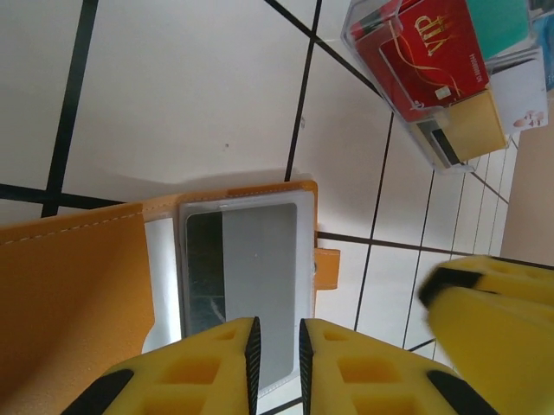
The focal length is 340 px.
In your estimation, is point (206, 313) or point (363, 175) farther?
point (363, 175)

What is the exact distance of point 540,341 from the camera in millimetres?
82

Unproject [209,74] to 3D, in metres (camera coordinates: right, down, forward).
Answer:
(-0.025, -0.052, 0.133)

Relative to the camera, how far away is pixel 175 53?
0.121 metres

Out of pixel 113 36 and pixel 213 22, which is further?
pixel 213 22

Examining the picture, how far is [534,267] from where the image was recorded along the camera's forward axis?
0.130 m

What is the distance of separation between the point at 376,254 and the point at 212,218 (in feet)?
0.534

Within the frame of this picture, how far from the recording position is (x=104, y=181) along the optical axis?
0.109 m

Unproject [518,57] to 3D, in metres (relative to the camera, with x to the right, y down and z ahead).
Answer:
(0.159, -0.100, 0.222)

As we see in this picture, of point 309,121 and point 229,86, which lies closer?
point 229,86

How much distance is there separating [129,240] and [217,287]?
4.2cm

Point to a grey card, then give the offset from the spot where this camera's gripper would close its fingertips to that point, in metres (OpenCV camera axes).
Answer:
(260, 277), offset (-0.008, -0.005, 0.056)

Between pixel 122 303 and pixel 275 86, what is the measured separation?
0.367 ft

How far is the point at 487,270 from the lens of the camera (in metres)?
0.120

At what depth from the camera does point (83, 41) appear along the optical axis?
0.100 m

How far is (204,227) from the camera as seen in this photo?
12.6cm

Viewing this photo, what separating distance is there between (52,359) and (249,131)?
0.352 ft

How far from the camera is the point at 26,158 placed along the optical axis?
9.4 centimetres
